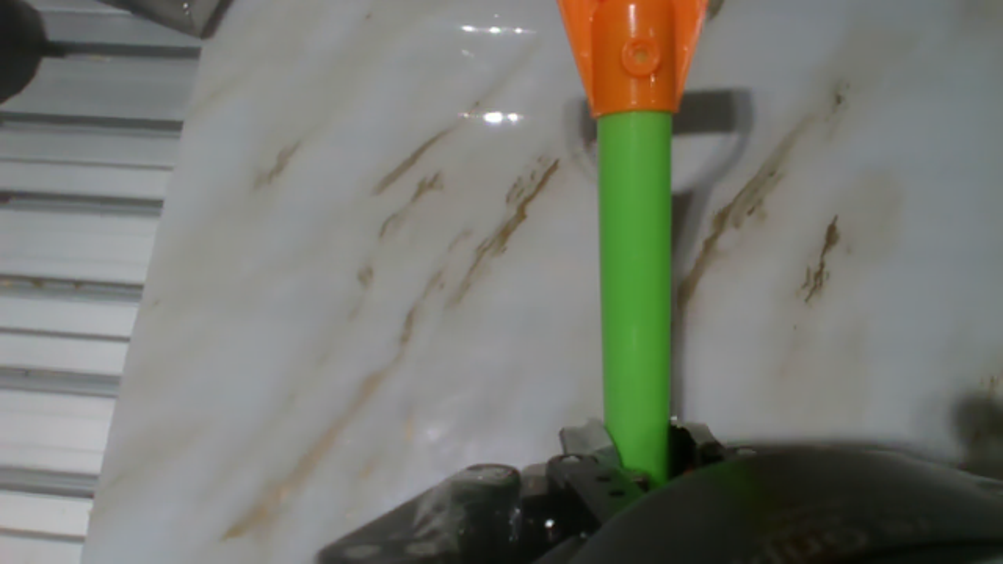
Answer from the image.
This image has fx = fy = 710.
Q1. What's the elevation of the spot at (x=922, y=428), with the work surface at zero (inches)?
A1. 0.0

